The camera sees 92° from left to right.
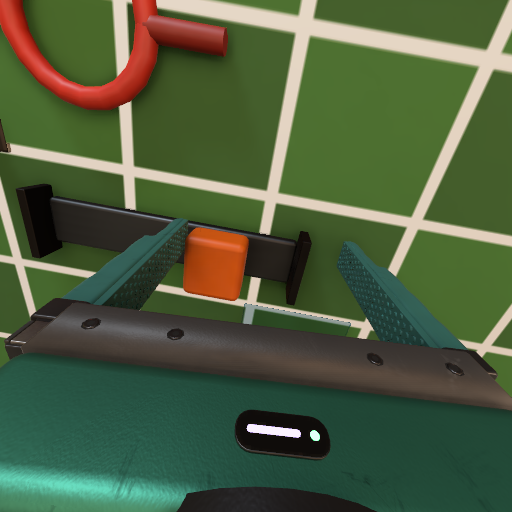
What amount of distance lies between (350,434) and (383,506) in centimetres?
1.1

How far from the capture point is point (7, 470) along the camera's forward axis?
0.128 ft

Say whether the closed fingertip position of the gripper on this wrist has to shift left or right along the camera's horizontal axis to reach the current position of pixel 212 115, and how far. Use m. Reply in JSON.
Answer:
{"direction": "left", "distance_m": 0.042}

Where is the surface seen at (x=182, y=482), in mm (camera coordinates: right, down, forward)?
(-12, 37, 40)

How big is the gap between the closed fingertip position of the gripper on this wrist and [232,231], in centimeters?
4.0

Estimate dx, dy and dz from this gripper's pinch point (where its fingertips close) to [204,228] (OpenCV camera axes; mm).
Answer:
(-52, -13, 4)

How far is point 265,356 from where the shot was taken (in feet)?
0.22

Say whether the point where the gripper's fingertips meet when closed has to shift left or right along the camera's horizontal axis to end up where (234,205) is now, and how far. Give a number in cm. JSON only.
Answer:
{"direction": "left", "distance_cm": 2.7}

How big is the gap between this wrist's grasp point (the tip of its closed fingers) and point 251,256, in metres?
0.04

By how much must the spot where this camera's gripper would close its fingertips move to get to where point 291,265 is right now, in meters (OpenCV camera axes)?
(0.028, 0.020, 0.034)

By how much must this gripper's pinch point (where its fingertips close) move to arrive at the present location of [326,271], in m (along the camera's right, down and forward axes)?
(0.064, 0.026, 0.041)

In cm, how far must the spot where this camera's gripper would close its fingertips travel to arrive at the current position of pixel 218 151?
8.8

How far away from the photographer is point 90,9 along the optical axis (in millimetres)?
177

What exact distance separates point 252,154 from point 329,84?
76 millimetres

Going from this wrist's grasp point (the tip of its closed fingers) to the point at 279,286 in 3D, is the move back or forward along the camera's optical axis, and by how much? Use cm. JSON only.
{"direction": "forward", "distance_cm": 5.2}

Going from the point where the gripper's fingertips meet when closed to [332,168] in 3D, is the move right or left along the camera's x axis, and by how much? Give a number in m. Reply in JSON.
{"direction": "right", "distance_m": 0.057}

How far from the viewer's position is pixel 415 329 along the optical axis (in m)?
0.11

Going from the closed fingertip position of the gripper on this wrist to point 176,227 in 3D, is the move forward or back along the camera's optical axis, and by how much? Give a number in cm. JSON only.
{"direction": "back", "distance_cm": 2.7}

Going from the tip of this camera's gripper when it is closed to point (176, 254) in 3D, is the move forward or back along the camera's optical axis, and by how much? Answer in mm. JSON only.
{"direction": "back", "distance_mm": 27}

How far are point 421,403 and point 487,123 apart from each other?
0.753 feet
